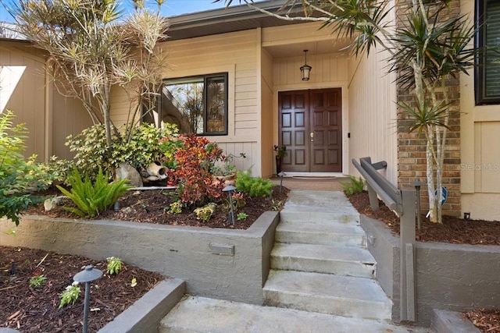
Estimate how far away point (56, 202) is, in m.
3.127
